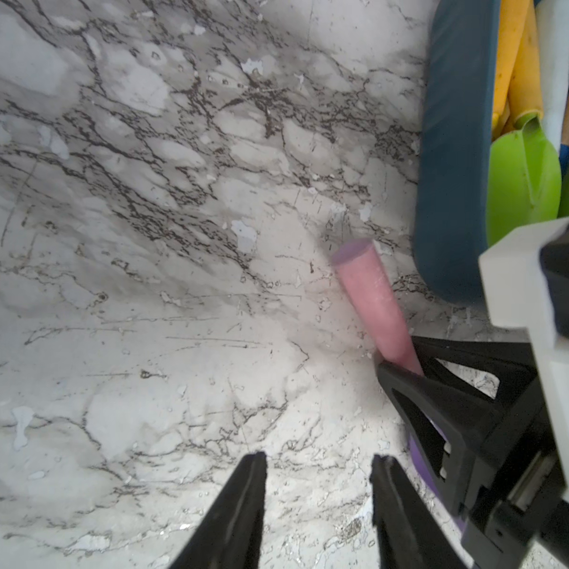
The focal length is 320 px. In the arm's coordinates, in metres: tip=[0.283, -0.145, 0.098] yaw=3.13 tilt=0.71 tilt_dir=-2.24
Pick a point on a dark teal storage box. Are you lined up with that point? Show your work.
Dark teal storage box: at (447, 242)
Spot straight below the gripper: (242, 401)
Gap right in the picture: about 0.106 m
Gap up in the picture: about 0.082 m
Picture right, in the arm's axes = (cos(yaw), sin(yaw)) = (cos(3.13), sin(3.13)) = (-1.000, 0.012)
Picture up, in the arm's axes = (-sin(yaw), cos(yaw)) = (-0.012, -1.000)
Move = gap right * picture right + gap up * picture up = 0.106 * (-1.000, 0.012) + 0.082 * (-0.012, -1.000) = (-0.107, -0.081) m
Goal = tip + move = (0.283, -0.145) + (-0.107, -0.081) = (0.176, -0.226) m
Length of the move = sqrt((-0.107)^2 + (-0.081)^2) = 0.134 m
Lined up (within 0.02 m)? 0.134 >= 0.02, so no
